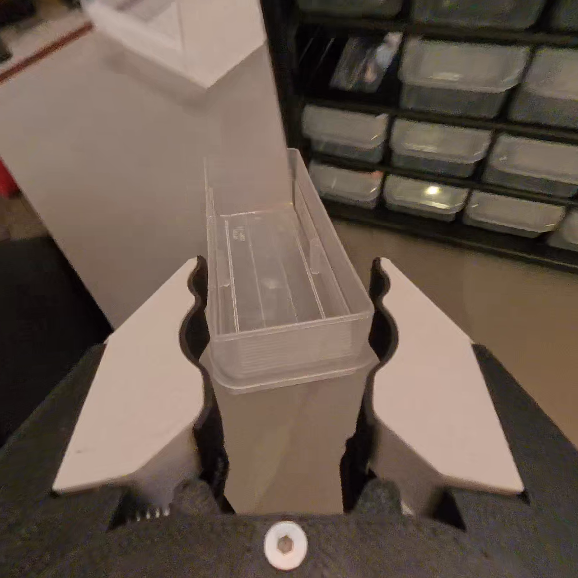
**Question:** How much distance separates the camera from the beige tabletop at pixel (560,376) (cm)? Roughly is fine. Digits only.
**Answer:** 24

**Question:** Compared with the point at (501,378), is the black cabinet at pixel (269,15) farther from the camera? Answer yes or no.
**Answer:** yes

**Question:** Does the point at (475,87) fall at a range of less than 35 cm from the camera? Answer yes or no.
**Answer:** yes

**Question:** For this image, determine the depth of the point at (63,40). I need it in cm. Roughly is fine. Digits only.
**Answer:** 54

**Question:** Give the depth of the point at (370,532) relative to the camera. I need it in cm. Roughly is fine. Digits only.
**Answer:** 5

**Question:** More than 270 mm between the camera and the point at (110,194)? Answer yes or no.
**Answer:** yes

